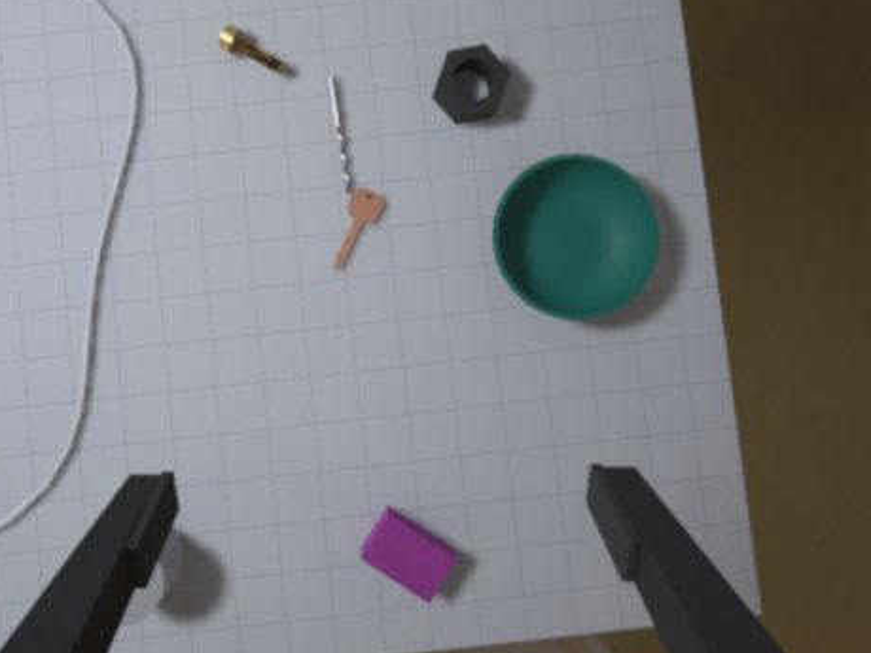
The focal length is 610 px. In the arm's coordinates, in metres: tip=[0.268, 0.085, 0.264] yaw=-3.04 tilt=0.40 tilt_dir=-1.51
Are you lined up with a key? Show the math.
Key: at (360, 216)
Spot straight below the gripper: (372, 363)
Error right in the picture ~ -0.005 m
Error up in the picture ~ 0.088 m
Picture right, in the arm's axes = (cos(yaw), sin(yaw)) = (cos(-3.04), sin(-3.04)) = (-0.995, -0.101)
Picture up, in the arm's axes = (-sin(yaw), cos(yaw)) = (0.101, -0.995)
Move = error right * picture right + error up * picture up = -0.005 * (-0.995, -0.101) + 0.088 * (0.101, -0.995) = (0.014, -0.087) m
New position = tip + move = (0.268, 0.085) + (0.014, -0.087) = (0.282, -0.002) m
Length of the move = sqrt(0.014**2 + (-0.087)**2) = 0.088 m
Lined up (within 0.02 m)? 0.088 >= 0.02, so no
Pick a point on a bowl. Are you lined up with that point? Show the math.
Bowl: at (576, 237)
Spot straight below the gripper: (372, 363)
Error right in the picture ~ 0.123 m
Error up in the picture ~ 0.073 m
Picture right, in the arm's axes = (cos(yaw), sin(yaw)) = (cos(-3.04), sin(-3.04)) = (-0.995, -0.101)
Picture up, in the arm's axes = (-sin(yaw), cos(yaw)) = (0.101, -0.995)
Move = error right * picture right + error up * picture up = 0.123 * (-0.995, -0.101) + 0.073 * (0.101, -0.995) = (-0.115, -0.085) m
New position = tip + move = (0.268, 0.085) + (-0.115, -0.085) = (0.153, 0.000) m
Length of the move = sqrt((-0.115)**2 + (-0.085)**2) = 0.143 m
Lined up (within 0.02 m)? 0.143 >= 0.02, so no
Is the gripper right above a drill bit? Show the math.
Drill bit: at (339, 129)
Spot straight below the gripper: (372, 363)
Error right in the picture ~ -0.017 m
Error up in the picture ~ 0.141 m
Picture right, in the arm's axes = (cos(yaw), sin(yaw)) = (cos(-3.04), sin(-3.04)) = (-0.995, -0.101)
Picture up, in the arm's axes = (-sin(yaw), cos(yaw)) = (0.101, -0.995)
Move = error right * picture right + error up * picture up = -0.017 * (-0.995, -0.101) + 0.141 * (0.101, -0.995) = (0.031, -0.139) m
New position = tip + move = (0.268, 0.085) + (0.031, -0.139) = (0.299, -0.054) m
Length of the move = sqrt(0.031**2 + (-0.139)**2) = 0.142 m
Lined up (within 0.02 m)? 0.142 >= 0.02, so no
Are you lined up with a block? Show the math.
Block: at (408, 553)
Spot straight below the gripper: (372, 363)
Error right in the picture ~ 0.018 m
Error up in the picture ~ -0.104 m
Picture right, in the arm's axes = (cos(yaw), sin(yaw)) = (cos(-3.04), sin(-3.04)) = (-0.995, -0.101)
Picture up, in the arm's axes = (-sin(yaw), cos(yaw)) = (0.101, -0.995)
Move = error right * picture right + error up * picture up = 0.018 * (-0.995, -0.101) + (-0.104) * (0.101, -0.995) = (-0.028, 0.102) m
New position = tip + move = (0.268, 0.085) + (-0.028, 0.102) = (0.240, 0.187) m
Length of the move = sqrt((-0.028)**2 + 0.102**2) = 0.106 m
Lined up (within 0.02 m)? 0.106 >= 0.02, so no
